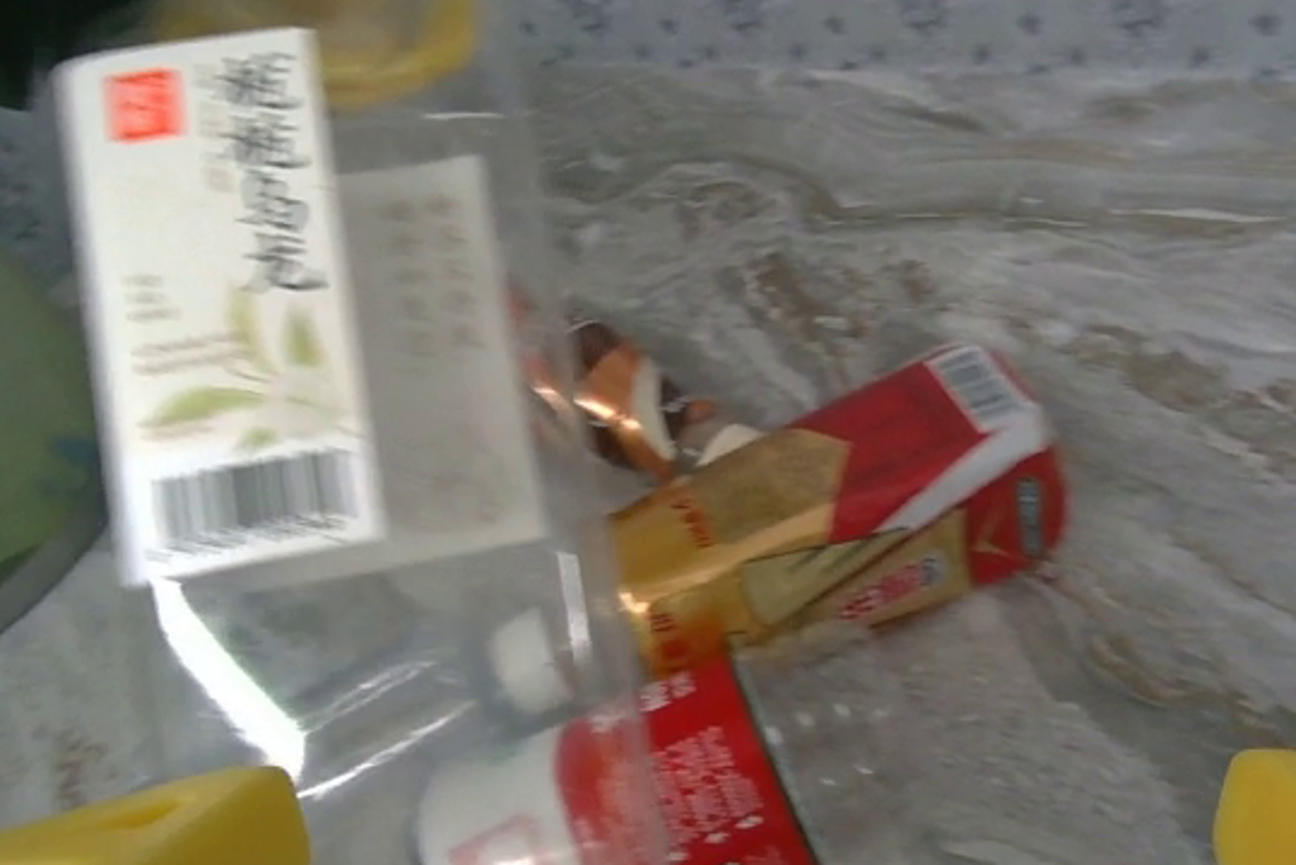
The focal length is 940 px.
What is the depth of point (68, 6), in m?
0.17
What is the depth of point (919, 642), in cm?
30.7
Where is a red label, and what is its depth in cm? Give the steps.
Position in the image: (145, 99)
Edges: (109, 109), (181, 101)
Apparent size = sqrt((181 - 109)^2 + (109 - 101)^2) = 72 px
Physical size ≈ 1.0 cm
Distance = focal length * physical size / apparent size = 940 * 1.0 / 72 = 13.1 cm
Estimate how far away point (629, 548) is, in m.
0.28
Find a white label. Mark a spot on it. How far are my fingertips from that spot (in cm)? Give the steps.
Where the fingertips would meet: at (760, 805), depth ≈ 9.3 cm
White label: at (230, 389), depth ≈ 13.3 cm
Ahead = object depth - fingertip depth = 13.3 - 9.3 = 4.0 cm
Right of the fingertips ≈ -7.5 cm
Down from the fingertips ≈ -4.4 cm
Distance = sqrt(ahead^2 + right^2 + down^2) = sqrt(4.0^2 + (-7.5)^2 + (-4.4)^2) = 9.6 cm
